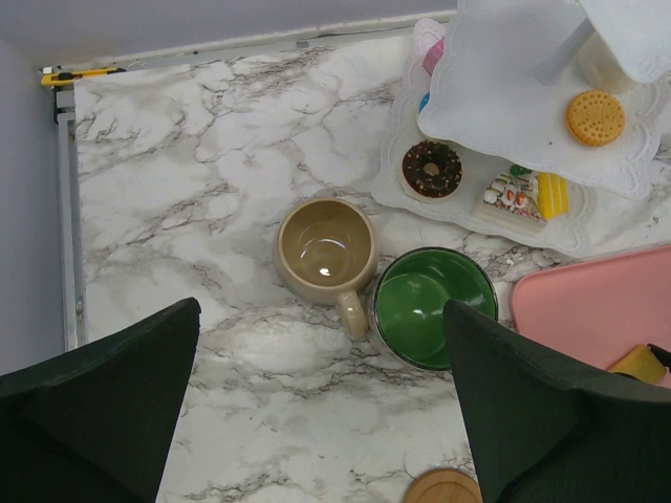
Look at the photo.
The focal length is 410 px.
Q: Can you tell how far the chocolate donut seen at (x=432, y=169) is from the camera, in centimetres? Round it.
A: Roughly 45 cm from the viewpoint.
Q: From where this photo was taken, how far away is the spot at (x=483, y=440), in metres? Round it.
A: The depth is 0.11 m.
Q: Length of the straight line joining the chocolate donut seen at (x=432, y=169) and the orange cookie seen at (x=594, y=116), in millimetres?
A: Estimated: 158 mm.
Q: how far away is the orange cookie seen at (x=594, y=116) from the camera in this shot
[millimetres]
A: It's roughly 344 mm from the lens.
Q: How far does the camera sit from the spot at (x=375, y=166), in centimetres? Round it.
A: 47 cm.
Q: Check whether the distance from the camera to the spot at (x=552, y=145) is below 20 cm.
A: nope
